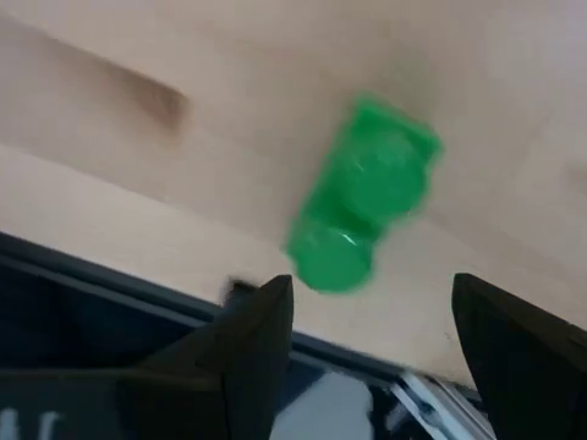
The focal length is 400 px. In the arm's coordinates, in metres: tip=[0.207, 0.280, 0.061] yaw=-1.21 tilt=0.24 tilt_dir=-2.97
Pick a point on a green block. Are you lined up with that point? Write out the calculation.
Green block: at (373, 182)
Spot straight below the gripper: (370, 235)
Gap right in the picture ≈ 0.000 m
Gap up in the picture ≈ 0.020 m
Picture right, in the arm's axes = (cos(yaw), sin(yaw)) = (cos(-1.21), sin(-1.21)) = (0.353, -0.936)
Picture up, in the arm's axes = (-sin(yaw), cos(yaw)) = (0.936, 0.353)
Move = gap right × picture right + gap up × picture up = 0.000 × (0.353, -0.936) + 0.020 × (0.936, 0.353) = (0.019, 0.007) m
Target = tip + move = (0.207, 0.280) + (0.019, 0.007) = (0.226, 0.287) m
Length of the move = √(0.019² + 0.007²) = 0.02025 m
Lined up (within 0.02 m)? 0.02025 ≥ 0.02, so no
